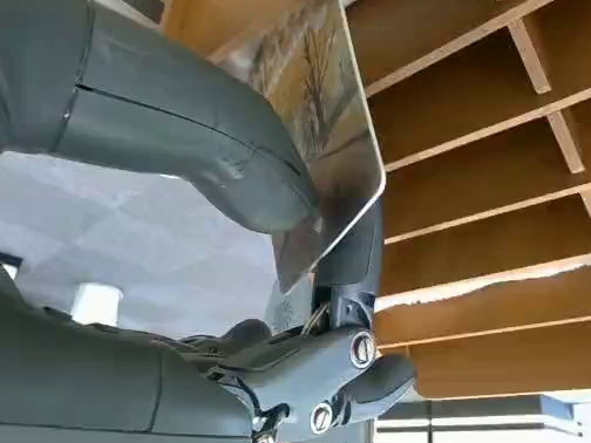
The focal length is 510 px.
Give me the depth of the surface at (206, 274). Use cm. 256.8
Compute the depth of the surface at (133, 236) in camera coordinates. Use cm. 223.7
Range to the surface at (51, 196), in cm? 197.1
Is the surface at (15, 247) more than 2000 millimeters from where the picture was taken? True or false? True
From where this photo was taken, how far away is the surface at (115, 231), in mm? 2203
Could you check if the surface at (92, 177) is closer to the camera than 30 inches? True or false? False
